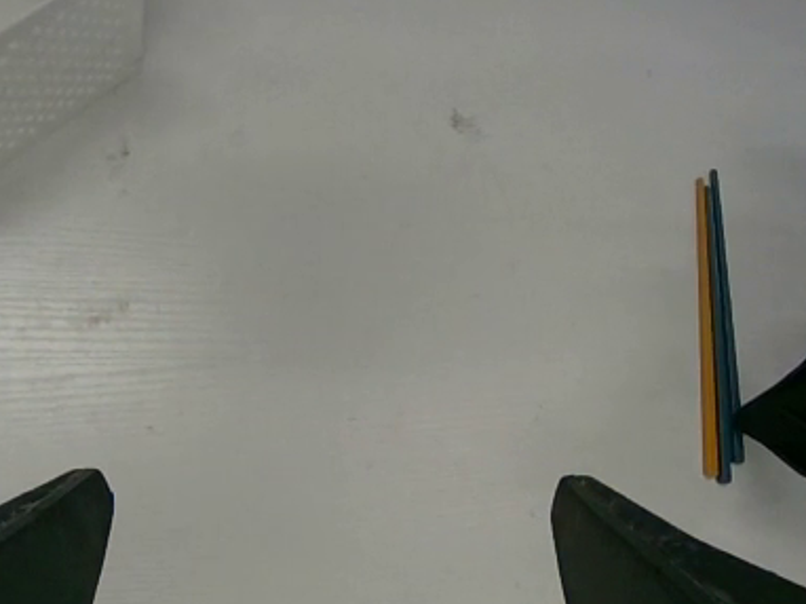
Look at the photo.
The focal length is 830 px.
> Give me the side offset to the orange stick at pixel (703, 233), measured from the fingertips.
Right 8.5 in
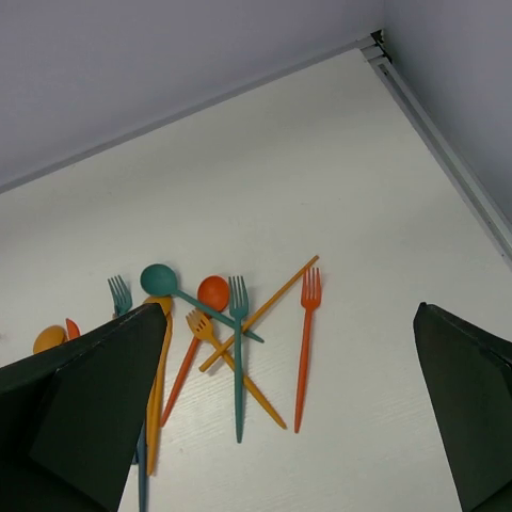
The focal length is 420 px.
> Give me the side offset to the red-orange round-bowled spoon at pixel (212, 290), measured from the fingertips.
Left 3.5 in
